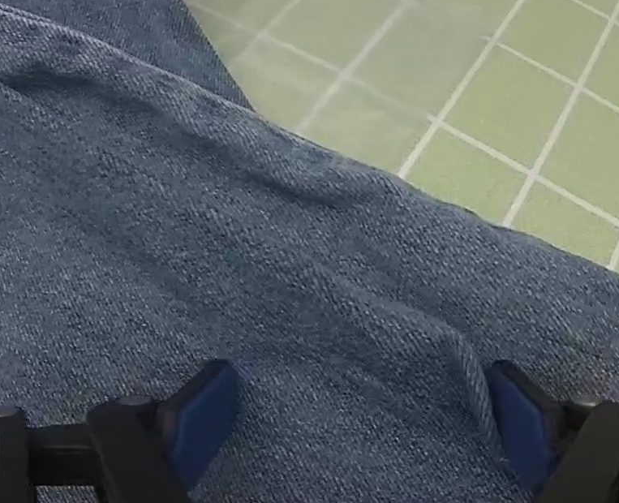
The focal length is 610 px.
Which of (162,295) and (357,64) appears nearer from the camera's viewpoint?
(162,295)

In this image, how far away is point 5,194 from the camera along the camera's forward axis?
6.61 inches

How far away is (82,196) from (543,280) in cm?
13.0

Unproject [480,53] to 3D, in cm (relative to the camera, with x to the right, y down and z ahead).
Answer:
(6.5, -7.7, 22.1)

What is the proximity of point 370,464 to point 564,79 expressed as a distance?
0.529 feet

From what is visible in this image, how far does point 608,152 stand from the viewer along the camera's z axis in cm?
20.3

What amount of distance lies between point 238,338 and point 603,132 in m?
0.15

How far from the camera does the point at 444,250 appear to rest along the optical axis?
0.16 meters

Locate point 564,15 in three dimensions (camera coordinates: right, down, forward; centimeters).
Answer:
(10.6, -9.9, 22.8)

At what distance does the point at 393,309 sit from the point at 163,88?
8.9 centimetres

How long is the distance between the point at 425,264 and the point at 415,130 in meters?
0.07

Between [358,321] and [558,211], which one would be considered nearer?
[358,321]

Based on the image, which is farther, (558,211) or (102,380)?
(558,211)

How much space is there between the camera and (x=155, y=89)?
0.550ft

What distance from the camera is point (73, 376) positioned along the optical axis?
154 mm

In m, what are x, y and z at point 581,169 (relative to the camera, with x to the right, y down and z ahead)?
(0.096, -0.029, 0.201)

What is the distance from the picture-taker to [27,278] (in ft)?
0.53

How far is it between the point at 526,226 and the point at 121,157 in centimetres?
13.0

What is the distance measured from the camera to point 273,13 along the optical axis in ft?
0.77

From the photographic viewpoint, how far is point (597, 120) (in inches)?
8.19

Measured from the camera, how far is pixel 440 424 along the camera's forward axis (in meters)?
0.15
